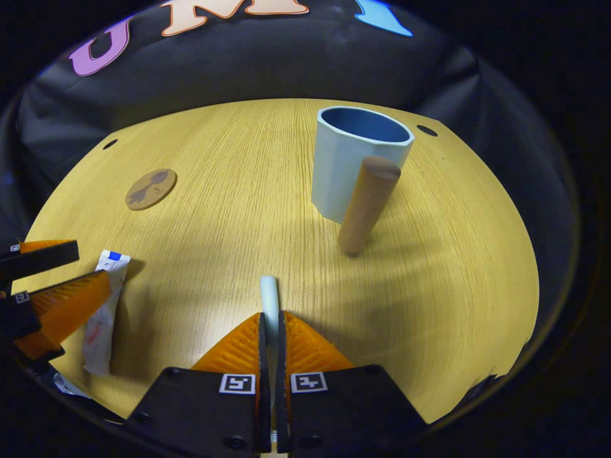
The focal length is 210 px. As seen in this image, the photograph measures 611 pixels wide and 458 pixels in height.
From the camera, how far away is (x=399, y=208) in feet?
0.688

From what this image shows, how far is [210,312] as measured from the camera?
13.4 centimetres

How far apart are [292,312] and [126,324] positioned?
15.8 centimetres

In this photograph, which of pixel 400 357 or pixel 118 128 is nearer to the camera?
pixel 400 357

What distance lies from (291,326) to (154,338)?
12.1cm

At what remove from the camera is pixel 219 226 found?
0.183 meters

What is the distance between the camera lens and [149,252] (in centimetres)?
15.9

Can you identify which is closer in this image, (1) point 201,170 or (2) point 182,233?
(2) point 182,233

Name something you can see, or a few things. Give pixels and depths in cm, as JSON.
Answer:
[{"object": "cup", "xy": [354, 159], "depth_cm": 12.5}]

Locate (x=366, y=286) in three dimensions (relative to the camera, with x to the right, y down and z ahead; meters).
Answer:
(0.051, 0.053, 0.156)

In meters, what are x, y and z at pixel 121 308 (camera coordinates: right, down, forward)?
(-0.172, 0.088, 0.118)

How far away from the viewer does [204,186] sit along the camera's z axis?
21.8 cm

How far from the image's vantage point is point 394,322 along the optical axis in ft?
0.451

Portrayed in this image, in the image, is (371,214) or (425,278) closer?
(371,214)

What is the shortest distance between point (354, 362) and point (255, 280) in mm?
109

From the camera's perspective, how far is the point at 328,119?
148 millimetres

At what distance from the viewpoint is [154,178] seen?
22.2cm

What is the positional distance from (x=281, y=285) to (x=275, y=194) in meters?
0.111
